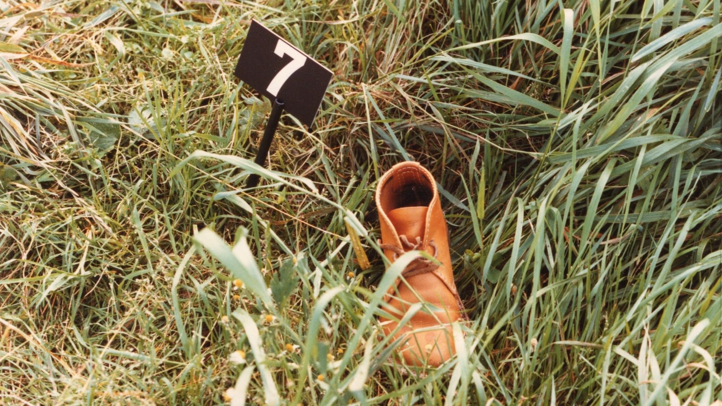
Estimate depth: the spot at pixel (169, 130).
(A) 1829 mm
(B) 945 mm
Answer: B
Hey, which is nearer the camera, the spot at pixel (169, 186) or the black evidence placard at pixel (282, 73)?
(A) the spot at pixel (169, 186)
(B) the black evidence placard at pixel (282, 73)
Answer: B
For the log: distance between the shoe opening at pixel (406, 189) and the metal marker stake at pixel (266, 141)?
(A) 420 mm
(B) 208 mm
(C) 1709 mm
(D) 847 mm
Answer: B
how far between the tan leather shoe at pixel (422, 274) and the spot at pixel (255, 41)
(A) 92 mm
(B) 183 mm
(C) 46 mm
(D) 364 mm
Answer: D
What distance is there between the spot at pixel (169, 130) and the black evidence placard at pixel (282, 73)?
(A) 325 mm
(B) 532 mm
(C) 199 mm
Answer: C
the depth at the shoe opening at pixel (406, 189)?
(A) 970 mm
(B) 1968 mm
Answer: A
